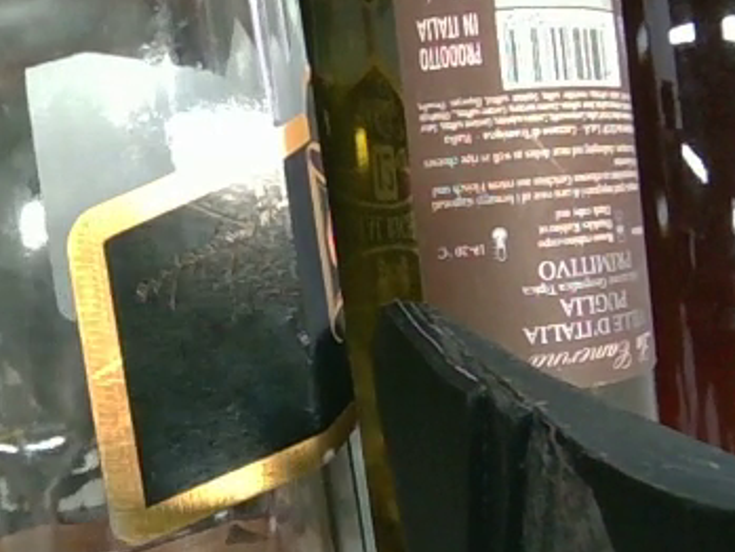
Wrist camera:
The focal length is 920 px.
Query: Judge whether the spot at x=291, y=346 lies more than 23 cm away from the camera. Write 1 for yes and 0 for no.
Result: 0
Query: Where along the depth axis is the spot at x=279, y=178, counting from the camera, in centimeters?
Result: 12 cm or so.
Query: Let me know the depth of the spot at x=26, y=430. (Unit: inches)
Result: It's about 4 in away.
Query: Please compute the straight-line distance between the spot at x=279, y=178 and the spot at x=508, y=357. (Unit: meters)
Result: I get 0.04 m.
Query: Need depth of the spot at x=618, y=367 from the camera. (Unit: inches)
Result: I'd say 7 in.
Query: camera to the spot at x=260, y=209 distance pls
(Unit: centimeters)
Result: It's 12 cm away.
